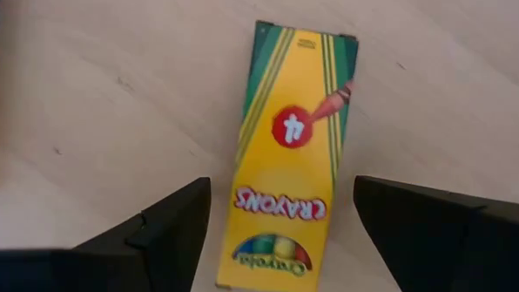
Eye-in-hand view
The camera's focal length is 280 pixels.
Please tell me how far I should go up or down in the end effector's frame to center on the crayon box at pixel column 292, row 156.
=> up 1.6 centimeters
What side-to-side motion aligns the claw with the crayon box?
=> right 0.1 centimeters
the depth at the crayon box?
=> 9.9 centimeters
